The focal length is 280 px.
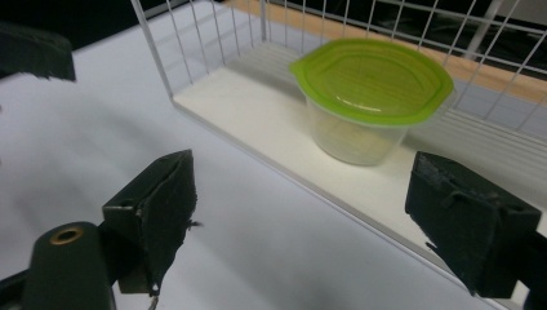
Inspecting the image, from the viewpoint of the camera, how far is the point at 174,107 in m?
0.304

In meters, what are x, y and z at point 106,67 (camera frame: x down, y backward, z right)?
(-0.113, -0.364, -0.218)

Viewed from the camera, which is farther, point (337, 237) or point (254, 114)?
point (254, 114)

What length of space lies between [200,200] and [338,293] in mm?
122

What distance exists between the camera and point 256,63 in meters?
0.331

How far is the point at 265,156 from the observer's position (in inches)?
9.47

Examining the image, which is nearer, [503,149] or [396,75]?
[396,75]

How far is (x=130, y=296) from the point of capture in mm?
180

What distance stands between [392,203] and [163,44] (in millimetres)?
367

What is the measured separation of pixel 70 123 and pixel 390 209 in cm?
31.9

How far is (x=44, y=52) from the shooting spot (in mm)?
150

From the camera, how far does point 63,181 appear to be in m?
0.242

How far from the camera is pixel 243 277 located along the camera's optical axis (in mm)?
185

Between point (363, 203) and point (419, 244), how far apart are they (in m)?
0.044

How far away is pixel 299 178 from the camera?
0.740 feet

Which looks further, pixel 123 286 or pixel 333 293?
pixel 333 293

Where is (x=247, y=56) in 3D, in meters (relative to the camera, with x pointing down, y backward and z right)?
(-0.120, -0.343, -0.032)

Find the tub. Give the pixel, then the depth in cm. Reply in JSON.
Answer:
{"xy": [370, 97], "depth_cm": 19.4}
